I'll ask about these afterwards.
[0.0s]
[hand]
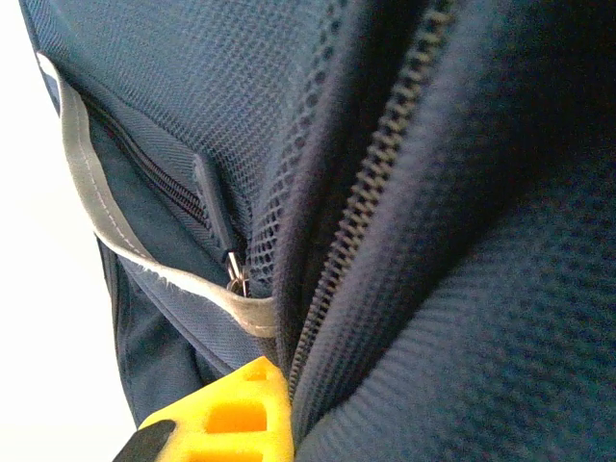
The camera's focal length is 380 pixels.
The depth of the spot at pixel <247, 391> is 74 millimetres.
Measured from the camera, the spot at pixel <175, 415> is 65 millimetres away.
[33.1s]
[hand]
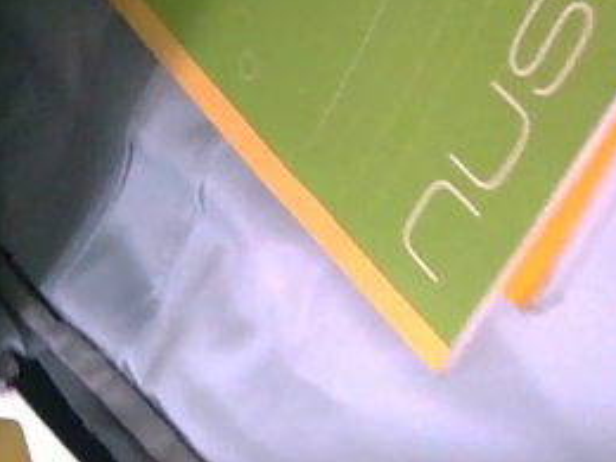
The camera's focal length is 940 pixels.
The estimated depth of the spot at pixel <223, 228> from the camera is 253 millimetres.
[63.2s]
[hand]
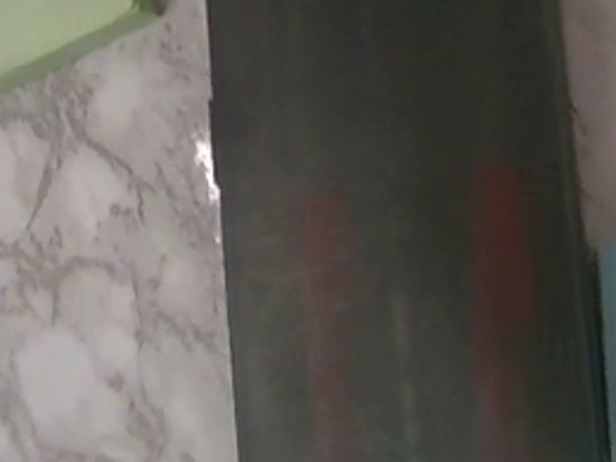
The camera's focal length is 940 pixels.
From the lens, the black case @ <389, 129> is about 174 millimetres away.
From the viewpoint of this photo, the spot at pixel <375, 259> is 176 millimetres away.
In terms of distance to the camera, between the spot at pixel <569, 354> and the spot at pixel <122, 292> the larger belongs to the spot at pixel <122, 292>.
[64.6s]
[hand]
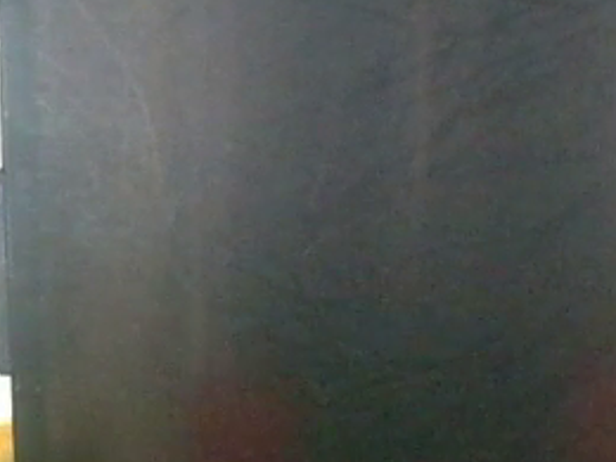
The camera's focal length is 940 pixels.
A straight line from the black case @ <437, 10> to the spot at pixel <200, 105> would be 19 millimetres long.
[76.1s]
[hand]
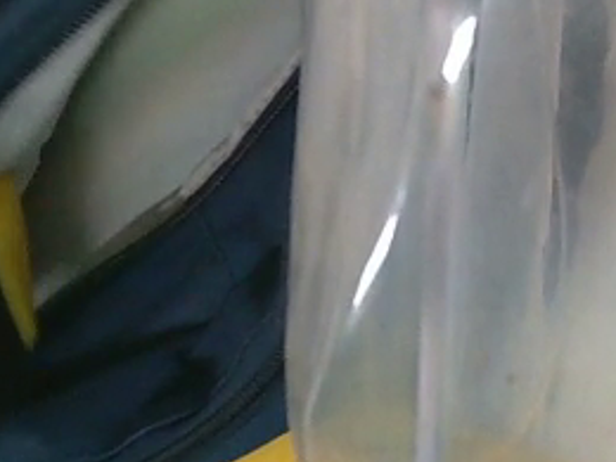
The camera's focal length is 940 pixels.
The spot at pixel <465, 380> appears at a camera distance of 224 millimetres.
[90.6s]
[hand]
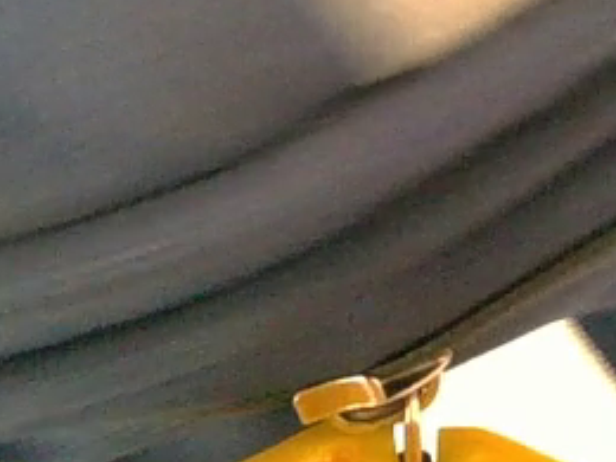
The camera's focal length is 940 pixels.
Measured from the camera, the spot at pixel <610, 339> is 144 millimetres away.
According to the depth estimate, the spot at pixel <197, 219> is 86 millimetres from the camera.
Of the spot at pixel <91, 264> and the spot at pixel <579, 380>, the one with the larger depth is the spot at pixel <579, 380>.
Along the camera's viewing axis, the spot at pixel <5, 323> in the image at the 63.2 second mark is 240 millimetres out.
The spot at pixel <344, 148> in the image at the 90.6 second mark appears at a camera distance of 82 millimetres.
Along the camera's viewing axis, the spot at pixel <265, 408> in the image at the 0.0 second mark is 71 millimetres out.
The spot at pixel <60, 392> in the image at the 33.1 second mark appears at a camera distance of 281 millimetres.
